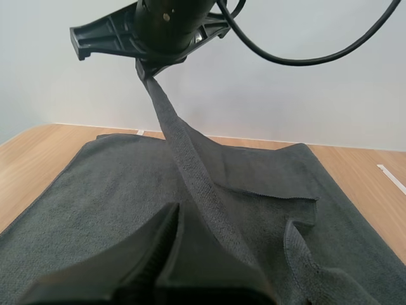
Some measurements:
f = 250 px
**Question:** Let me know the depth of point (108, 101). (Unit: cm) Digits only.
**Answer:** 46.5

**Question:** Checking: how far is point (196, 74) from my camera right now? (Unit: cm) Digits only.
**Answer:** 42.9

**Question:** How far from point (228, 70) is point (305, 288)? (Unit: cm) Digits only.
**Answer:** 33.4

